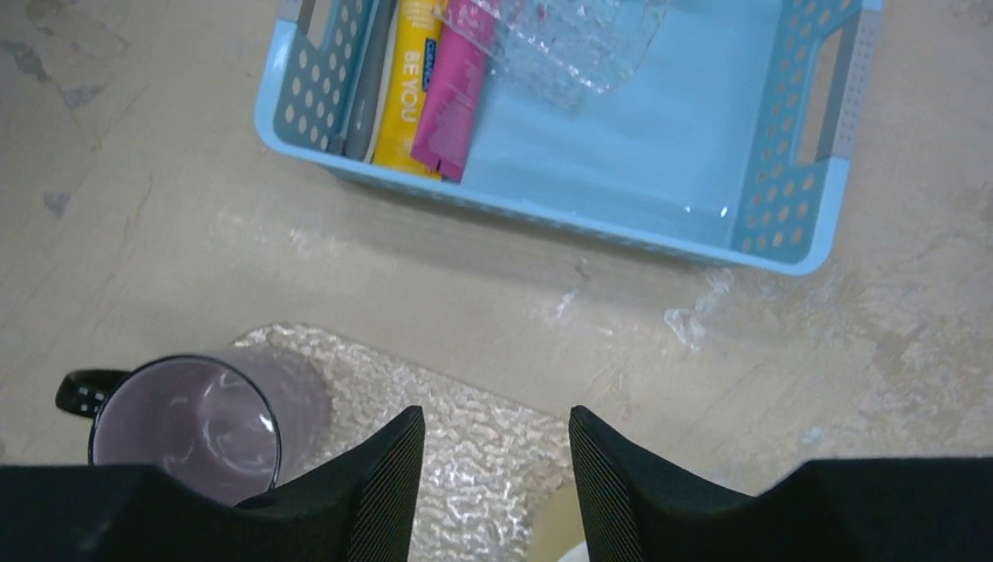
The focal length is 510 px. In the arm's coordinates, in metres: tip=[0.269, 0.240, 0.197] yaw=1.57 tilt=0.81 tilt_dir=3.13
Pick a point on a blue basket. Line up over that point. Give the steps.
Blue basket: at (663, 170)
Spot straight below the gripper: (496, 363)
Error right in the image ≈ 0.112 m
Error up in the image ≈ 0.126 m
Image right, in the arm's axes = (cos(yaw), sin(yaw)) = (cos(1.57), sin(1.57)) = (0.001, 1.000)
Image up, in the arm's axes = (-sin(yaw), cos(yaw)) = (-1.000, 0.001)
Move = error right * image right + error up * image up = 0.112 * (0.001, 1.000) + 0.126 * (-1.000, 0.001) = (-0.126, 0.112) m
Target = tip + move = (0.269, 0.240) + (-0.126, 0.112) = (0.143, 0.352) m
Length of the move = sqrt((-0.126)^2 + 0.112^2) = 0.169 m
Lined up before the move (within 0.02 m)? 0.169 >= 0.02, so no
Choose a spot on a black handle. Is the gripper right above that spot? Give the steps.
Black handle: at (88, 385)
Spot straight below the gripper: (496, 363)
Error right in the image ≈ -0.202 m
Error up in the image ≈ -0.003 m
Image right, in the arm's axes = (cos(yaw), sin(yaw)) = (cos(1.57), sin(1.57)) = (0.001, 1.000)
Image up, in the arm's axes = (-sin(yaw), cos(yaw)) = (-1.000, 0.001)
Move = error right * image right + error up * image up = -0.202 * (0.001, 1.000) + (-0.003) * (-1.000, 0.001) = (0.003, -0.202) m
Target = tip + move = (0.269, 0.240) + (0.003, -0.202) = (0.272, 0.038) m
Length of the move = sqrt(0.003^2 + (-0.202)^2) = 0.202 m
Lined up (within 0.02 m)? 0.202 >= 0.02, so no
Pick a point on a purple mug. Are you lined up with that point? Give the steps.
Purple mug: at (218, 416)
Spot straight below the gripper: (496, 363)
Error right in the image ≈ -0.175 m
Error up in the image ≈ -0.031 m
Image right, in the arm's axes = (cos(yaw), sin(yaw)) = (cos(1.57), sin(1.57)) = (0.001, 1.000)
Image up, in the arm's axes = (-sin(yaw), cos(yaw)) = (-1.000, 0.001)
Move = error right * image right + error up * image up = -0.175 * (0.001, 1.000) + (-0.031) * (-1.000, 0.001) = (0.031, -0.175) m
Target = tip + move = (0.269, 0.240) + (0.031, -0.175) = (0.300, 0.065) m
Length of the move = sqrt(0.031^2 + (-0.175)^2) = 0.178 m
Lined up (within 0.02 m)? 0.178 >= 0.02, so no
